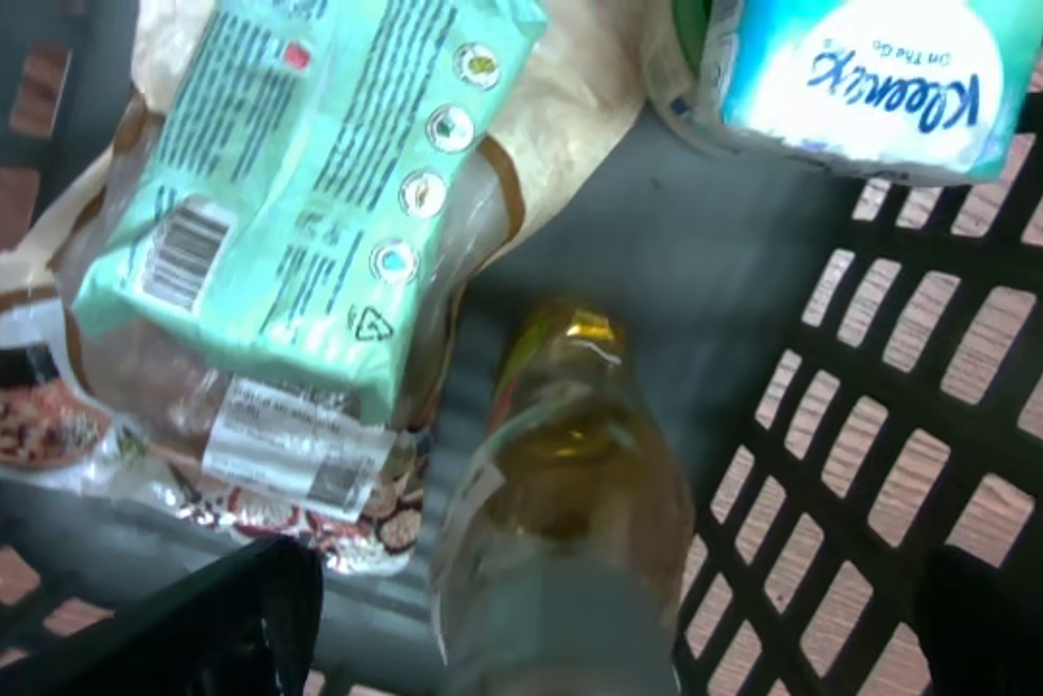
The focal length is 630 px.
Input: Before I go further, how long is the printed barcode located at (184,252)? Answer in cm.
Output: 2.6 cm
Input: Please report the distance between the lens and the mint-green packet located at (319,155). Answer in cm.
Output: 16.0 cm
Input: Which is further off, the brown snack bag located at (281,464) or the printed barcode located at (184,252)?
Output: the brown snack bag
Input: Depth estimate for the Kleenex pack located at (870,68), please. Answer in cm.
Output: 10.2 cm
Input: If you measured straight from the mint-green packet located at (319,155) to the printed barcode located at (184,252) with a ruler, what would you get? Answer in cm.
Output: 4.1 cm
